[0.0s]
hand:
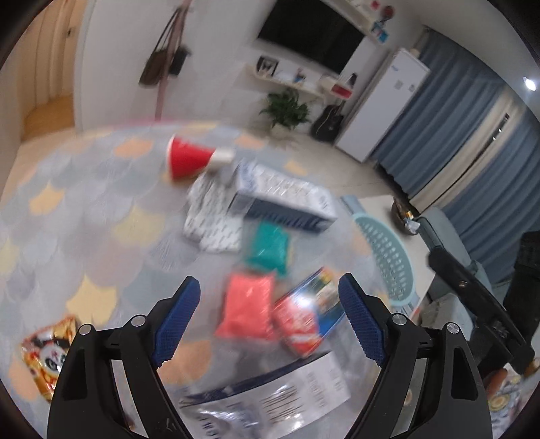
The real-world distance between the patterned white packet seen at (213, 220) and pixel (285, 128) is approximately 1874 millimetres.
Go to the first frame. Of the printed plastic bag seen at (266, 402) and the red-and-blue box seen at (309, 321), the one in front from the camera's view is the printed plastic bag.
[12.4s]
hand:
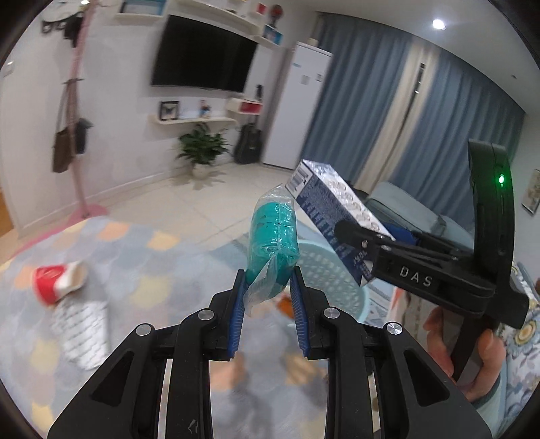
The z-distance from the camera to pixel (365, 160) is 2357 millimetres.
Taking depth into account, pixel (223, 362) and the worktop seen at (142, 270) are 159 millimetres apart.
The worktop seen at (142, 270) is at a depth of 237 millimetres.
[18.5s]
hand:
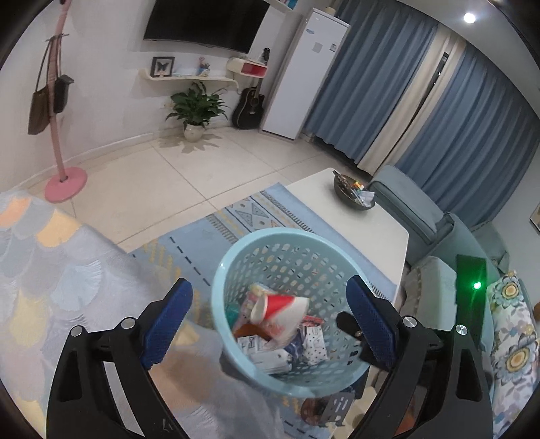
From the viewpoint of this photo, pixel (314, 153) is 2411 millimetres away.
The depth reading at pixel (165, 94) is 1275 millimetres.
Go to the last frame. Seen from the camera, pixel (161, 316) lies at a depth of 73 millimetres.
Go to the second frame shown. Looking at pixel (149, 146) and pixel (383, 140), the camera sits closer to pixel (149, 146).
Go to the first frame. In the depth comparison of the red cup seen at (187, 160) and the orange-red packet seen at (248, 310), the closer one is the orange-red packet.
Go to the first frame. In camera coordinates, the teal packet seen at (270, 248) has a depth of 202 millimetres.
